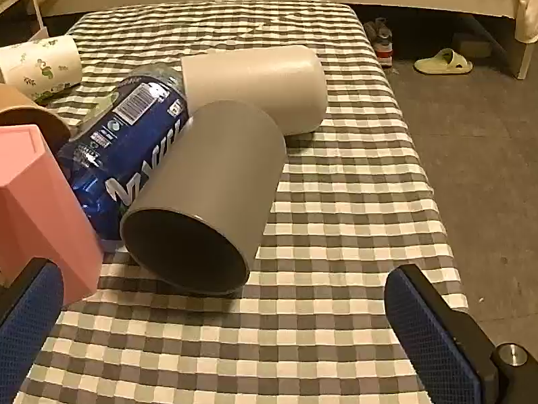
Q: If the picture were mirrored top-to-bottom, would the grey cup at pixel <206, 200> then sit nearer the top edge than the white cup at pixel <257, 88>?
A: yes
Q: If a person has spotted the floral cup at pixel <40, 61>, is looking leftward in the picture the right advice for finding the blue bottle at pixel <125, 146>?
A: no
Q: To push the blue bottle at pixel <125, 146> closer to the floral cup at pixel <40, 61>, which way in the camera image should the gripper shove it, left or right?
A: left
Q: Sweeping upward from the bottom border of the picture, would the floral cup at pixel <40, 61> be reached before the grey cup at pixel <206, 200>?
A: no
